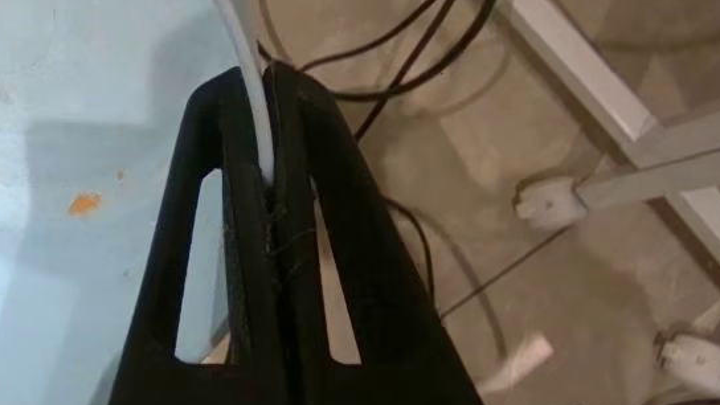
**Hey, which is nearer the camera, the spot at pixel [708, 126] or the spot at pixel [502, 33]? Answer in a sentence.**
The nearer one is the spot at pixel [708, 126].

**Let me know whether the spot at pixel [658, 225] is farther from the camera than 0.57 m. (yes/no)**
yes

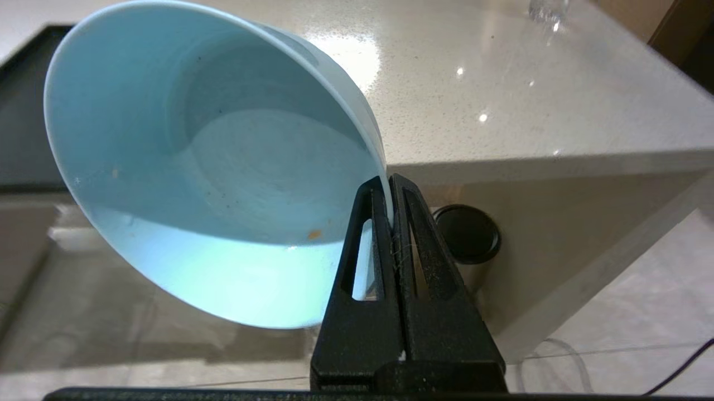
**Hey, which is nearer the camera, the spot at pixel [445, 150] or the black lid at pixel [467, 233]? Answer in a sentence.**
The nearer one is the spot at pixel [445, 150].

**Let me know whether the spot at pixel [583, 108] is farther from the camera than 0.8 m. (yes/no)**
no

